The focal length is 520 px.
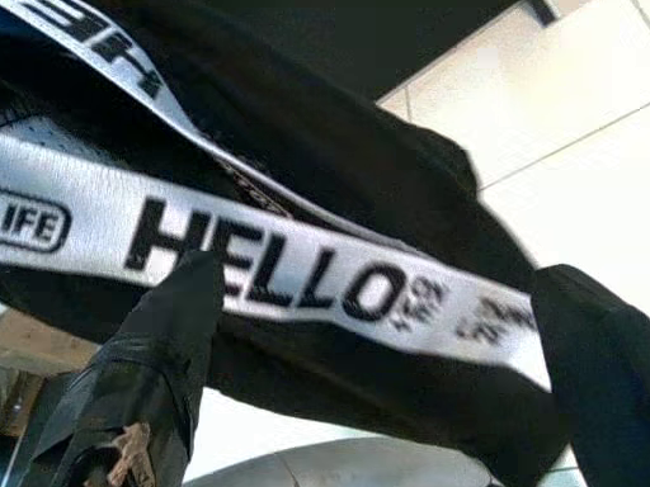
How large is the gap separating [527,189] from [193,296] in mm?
905

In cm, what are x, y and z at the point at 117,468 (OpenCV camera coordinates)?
(-2.4, 2.7, 6.2)

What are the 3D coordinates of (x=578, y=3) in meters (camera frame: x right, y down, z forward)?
(0.477, -0.453, 0.943)

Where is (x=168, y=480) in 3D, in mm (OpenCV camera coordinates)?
(-21, 32, 72)

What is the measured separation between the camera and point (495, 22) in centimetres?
106.8

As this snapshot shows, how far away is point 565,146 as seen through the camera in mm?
890

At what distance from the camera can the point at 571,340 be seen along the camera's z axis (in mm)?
89

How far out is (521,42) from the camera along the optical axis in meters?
1.008

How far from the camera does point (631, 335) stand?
7.6cm

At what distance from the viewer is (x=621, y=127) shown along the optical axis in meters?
0.851

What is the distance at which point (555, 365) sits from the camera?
0.095 meters

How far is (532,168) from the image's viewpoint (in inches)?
35.83

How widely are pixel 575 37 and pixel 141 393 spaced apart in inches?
42.32

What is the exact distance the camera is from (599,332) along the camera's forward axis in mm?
80
